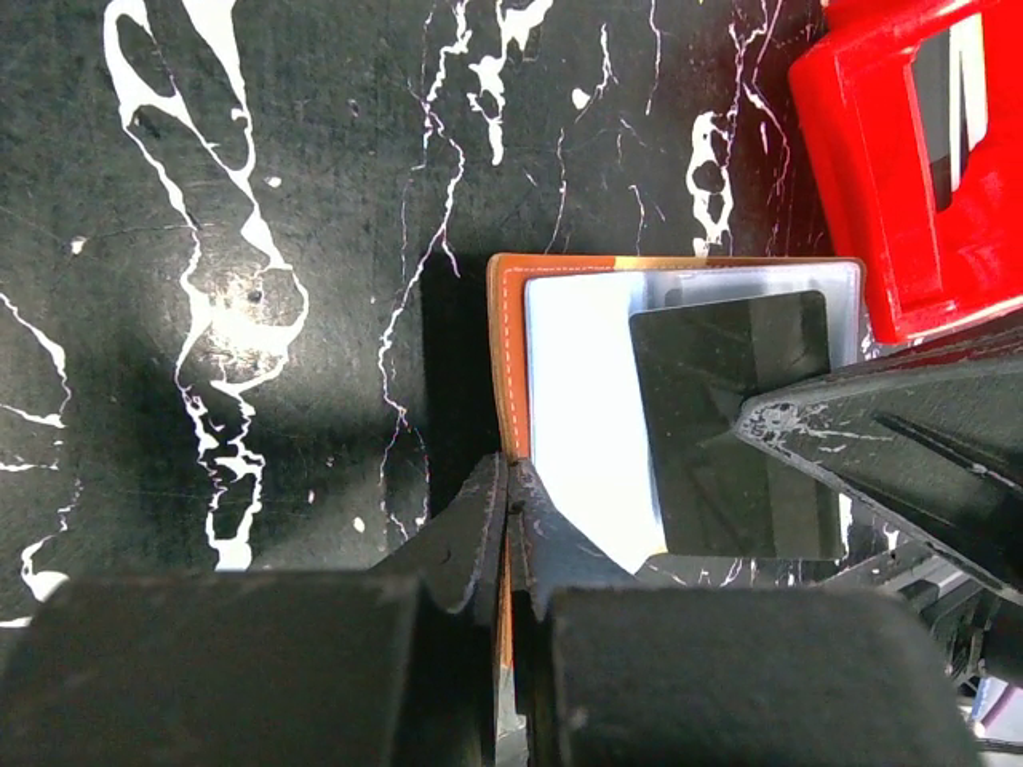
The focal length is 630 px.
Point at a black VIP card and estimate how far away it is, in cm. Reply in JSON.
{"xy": [732, 502], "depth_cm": 19.2}
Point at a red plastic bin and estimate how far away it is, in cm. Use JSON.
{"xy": [847, 75], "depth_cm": 19.6}
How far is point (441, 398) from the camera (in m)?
0.167
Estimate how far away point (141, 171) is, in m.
0.120
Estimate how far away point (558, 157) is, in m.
0.177
